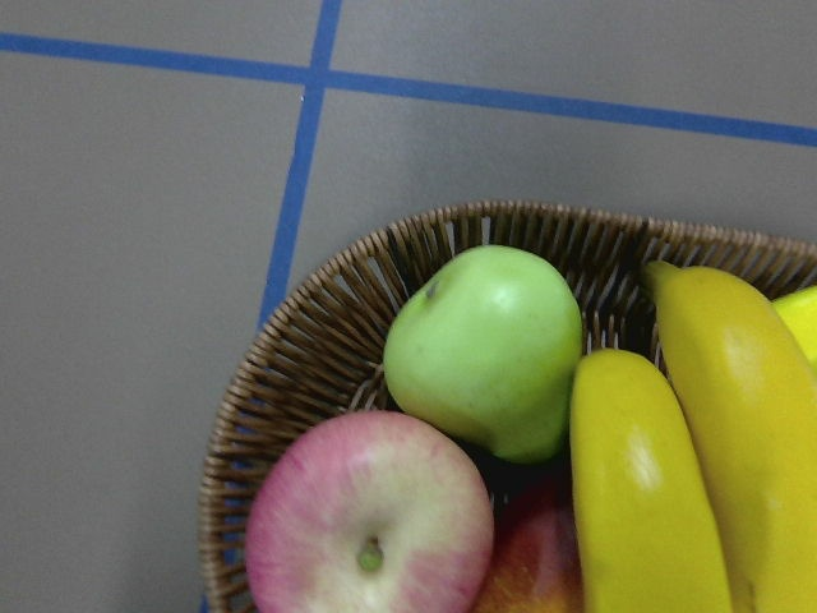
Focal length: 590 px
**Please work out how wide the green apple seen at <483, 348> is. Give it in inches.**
2.7

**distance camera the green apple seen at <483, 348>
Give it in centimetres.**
19.7

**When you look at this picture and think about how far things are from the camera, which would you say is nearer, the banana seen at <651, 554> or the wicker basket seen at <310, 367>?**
banana

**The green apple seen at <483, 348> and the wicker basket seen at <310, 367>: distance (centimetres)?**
8.0

